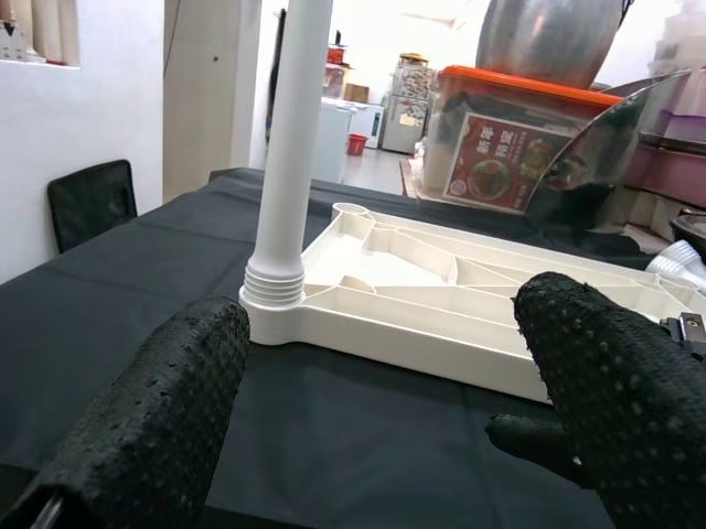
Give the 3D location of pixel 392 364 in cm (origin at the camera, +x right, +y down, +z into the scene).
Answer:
(2.7, 7.7, 35.9)

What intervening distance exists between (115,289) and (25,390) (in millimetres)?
140

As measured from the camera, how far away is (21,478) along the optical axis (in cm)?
22.3

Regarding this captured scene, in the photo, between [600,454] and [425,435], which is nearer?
[600,454]

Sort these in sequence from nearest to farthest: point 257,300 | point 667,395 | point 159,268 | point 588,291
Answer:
point 667,395 → point 588,291 → point 257,300 → point 159,268

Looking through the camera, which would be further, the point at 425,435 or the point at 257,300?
the point at 257,300

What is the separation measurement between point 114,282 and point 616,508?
1.395 ft

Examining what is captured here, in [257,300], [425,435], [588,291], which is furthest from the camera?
[257,300]

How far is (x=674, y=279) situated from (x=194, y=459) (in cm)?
73.7

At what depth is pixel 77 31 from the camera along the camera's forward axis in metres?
1.197

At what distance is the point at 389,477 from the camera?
254 millimetres

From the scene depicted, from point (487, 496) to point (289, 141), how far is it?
0.266 meters

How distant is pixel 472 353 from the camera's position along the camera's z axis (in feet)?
1.140

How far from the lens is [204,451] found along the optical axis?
71 millimetres

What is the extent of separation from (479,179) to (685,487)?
1.006m

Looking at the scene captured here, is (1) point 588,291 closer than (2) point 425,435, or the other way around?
(1) point 588,291

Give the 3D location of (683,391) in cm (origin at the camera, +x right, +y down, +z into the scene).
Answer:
(4.5, 1.7, 6.2)

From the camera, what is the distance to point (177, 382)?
6.6 cm

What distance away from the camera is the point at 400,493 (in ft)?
0.808

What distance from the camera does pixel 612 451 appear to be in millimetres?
71

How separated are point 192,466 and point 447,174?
3.325 ft

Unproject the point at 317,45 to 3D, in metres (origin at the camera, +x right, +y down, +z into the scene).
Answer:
(-0.029, -0.156, 0.309)

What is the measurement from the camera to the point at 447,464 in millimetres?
270
